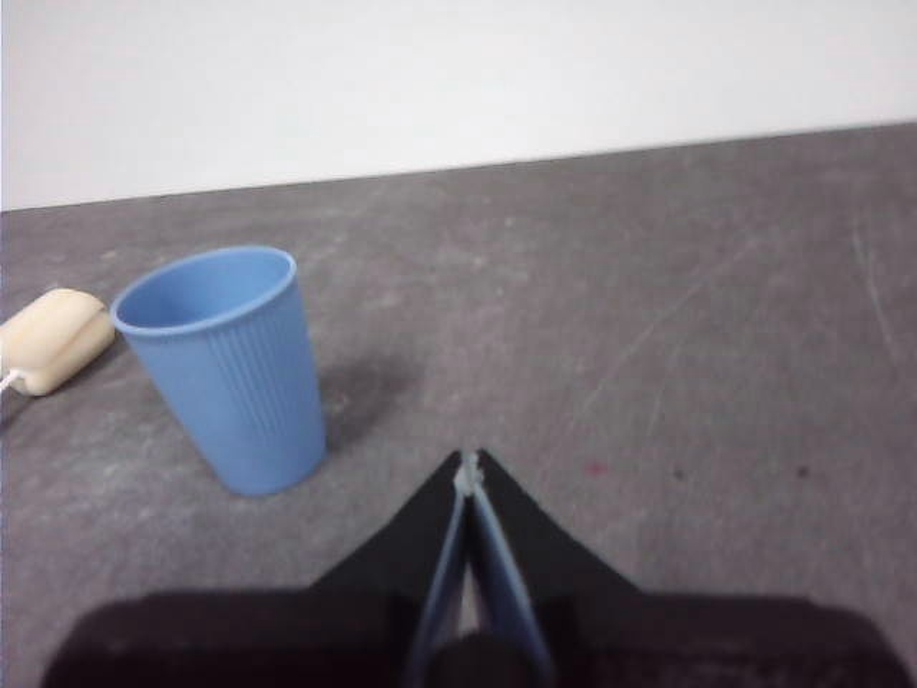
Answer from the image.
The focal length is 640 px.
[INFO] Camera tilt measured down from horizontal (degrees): 31
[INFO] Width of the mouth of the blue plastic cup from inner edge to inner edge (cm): 7.5
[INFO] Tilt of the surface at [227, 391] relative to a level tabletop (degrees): 83
